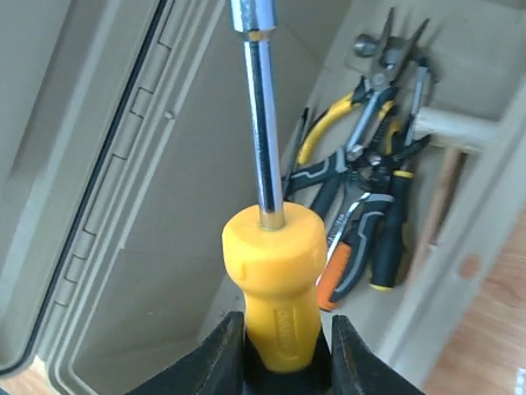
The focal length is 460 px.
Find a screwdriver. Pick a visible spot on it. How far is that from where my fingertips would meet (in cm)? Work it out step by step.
Where the fingertips would meet: pixel (290, 327), depth ≈ 14.9 cm
Screwdriver: pixel (272, 241), depth ≈ 11.0 cm
Forward = object depth - fingertip depth = 11.0 - 14.9 = -3.9 cm
Right of the fingertips ≈ -0.2 cm
Down from the fingertips ≈ -2.6 cm
Straight-line distance = √(forward² + right² + down²) = √((-3.9)² + (-0.2)² + (-2.6)²) = 4.7 cm
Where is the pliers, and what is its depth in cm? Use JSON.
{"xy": [375, 93], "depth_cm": 40.4}
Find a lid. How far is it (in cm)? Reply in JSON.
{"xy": [33, 88], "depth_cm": 27.2}
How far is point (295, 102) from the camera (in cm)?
42.1
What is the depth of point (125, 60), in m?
0.298
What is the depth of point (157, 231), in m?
0.356
